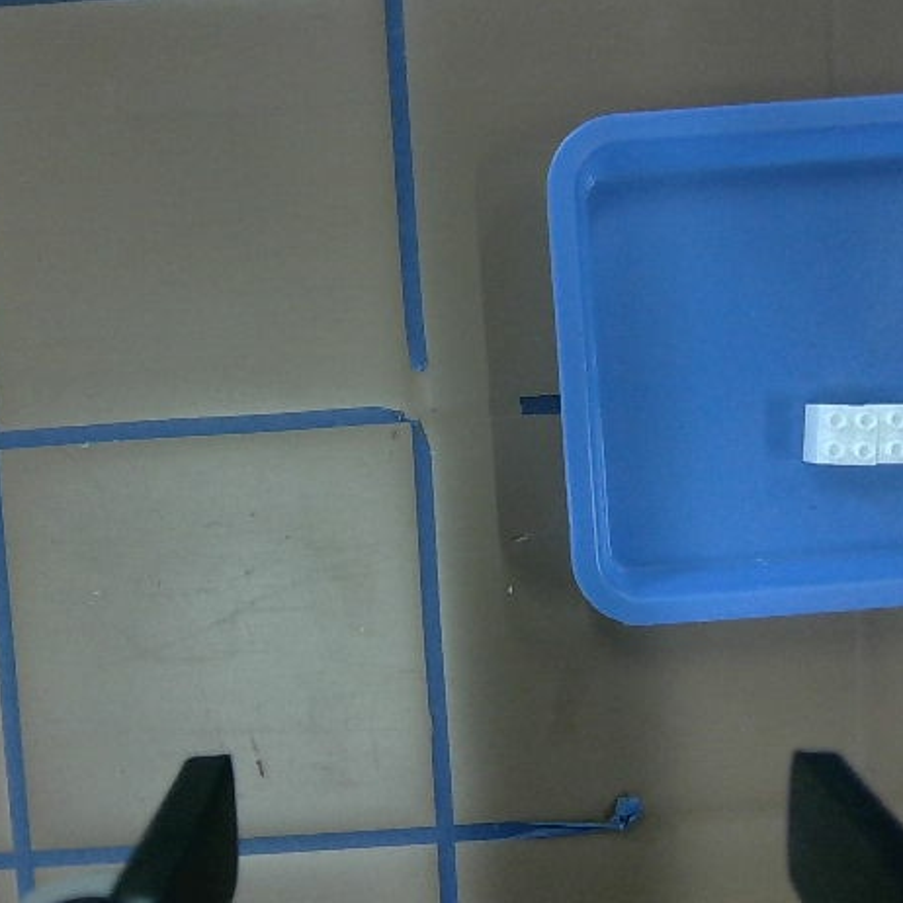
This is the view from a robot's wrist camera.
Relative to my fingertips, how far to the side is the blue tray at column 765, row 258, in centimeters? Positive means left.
-16.2
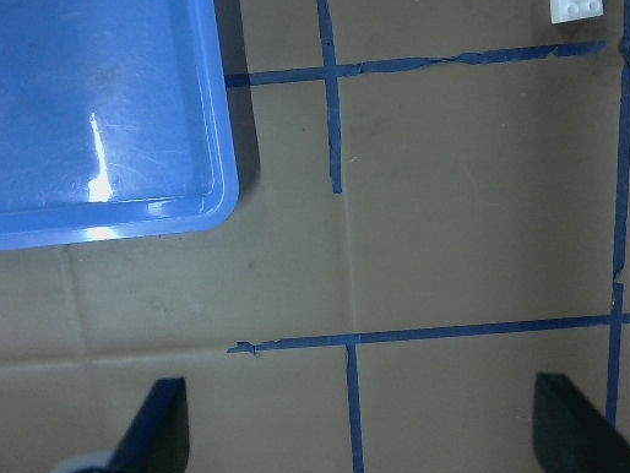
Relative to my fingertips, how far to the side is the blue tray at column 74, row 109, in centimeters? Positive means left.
21.2
